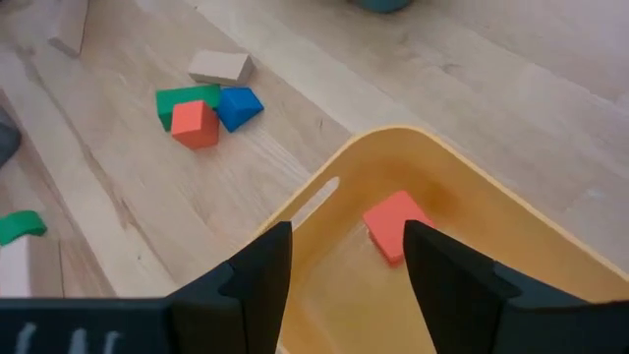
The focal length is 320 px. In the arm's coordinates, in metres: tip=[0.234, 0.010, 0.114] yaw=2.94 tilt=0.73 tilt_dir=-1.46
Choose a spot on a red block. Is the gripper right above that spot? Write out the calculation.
Red block: at (395, 226)
Where the gripper would land: (377, 260)
Error right in the picture ≈ 0.015 m
Error up in the picture ≈ 0.015 m
Picture right, in the arm's axes = (cos(yaw), sin(yaw)) = (cos(2.94), sin(2.94)) = (-0.980, 0.200)
Picture up, in the arm's axes = (-sin(yaw), cos(yaw)) = (-0.200, -0.980)
Move = error right · picture right + error up · picture up = 0.015 · (-0.980, 0.200) + 0.015 · (-0.200, -0.980) = (-0.018, -0.012) m
Goal = tip + move = (0.234, 0.010) + (-0.018, -0.012) = (0.216, -0.002) m
Distance to move = √((-0.018)² + (-0.012)²) = 0.022 m
Lined up (within 0.02 m)? 0.022 ≥ 0.02, so no
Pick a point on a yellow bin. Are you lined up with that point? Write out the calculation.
Yellow bin: at (472, 197)
Where the gripper would land: (377, 260)
Error right in the picture ≈ 0.057 m
Error up in the picture ≈ 0.028 m
Picture right, in the arm's axes = (cos(yaw), sin(yaw)) = (cos(2.94), sin(2.94)) = (-0.980, 0.200)
Picture up, in the arm's axes = (-sin(yaw), cos(yaw)) = (-0.200, -0.980)
Move = error right · picture right + error up · picture up = 0.057 · (-0.980, 0.200) + 0.028 · (-0.200, -0.980) = (-0.061, -0.016) m
Goal = tip + move = (0.234, 0.010) + (-0.061, -0.016) = (0.173, -0.006) m
Distance to move = √((-0.061)² + (-0.016)²) = 0.063 m
Lined up (within 0.02 m)? 0.063 ≥ 0.02, so no
